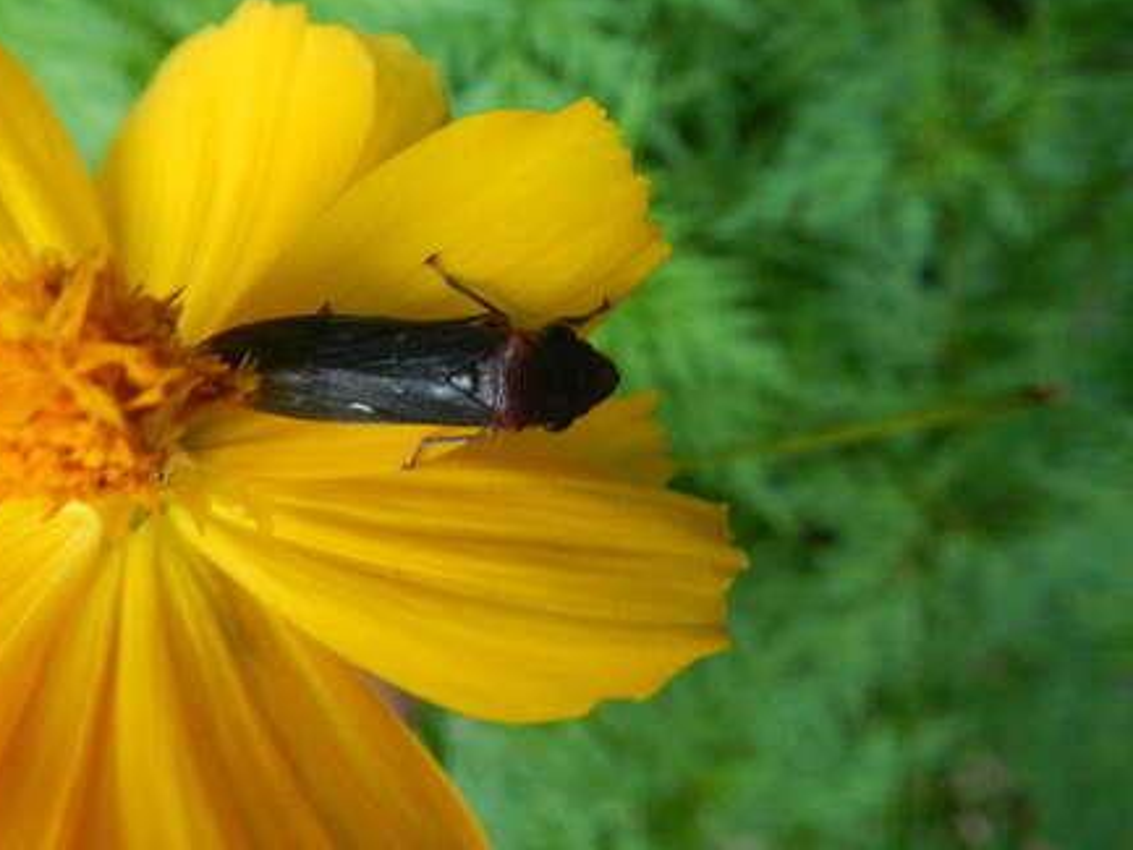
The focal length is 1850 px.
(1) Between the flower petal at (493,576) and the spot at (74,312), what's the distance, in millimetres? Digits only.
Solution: 16
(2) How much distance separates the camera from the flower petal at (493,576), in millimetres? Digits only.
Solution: 61
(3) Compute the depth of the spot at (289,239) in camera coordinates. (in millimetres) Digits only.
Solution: 65
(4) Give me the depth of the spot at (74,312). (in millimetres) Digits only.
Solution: 58
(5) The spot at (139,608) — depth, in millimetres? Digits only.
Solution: 63
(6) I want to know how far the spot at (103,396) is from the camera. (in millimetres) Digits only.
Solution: 58
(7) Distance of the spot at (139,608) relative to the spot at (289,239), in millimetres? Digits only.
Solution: 14
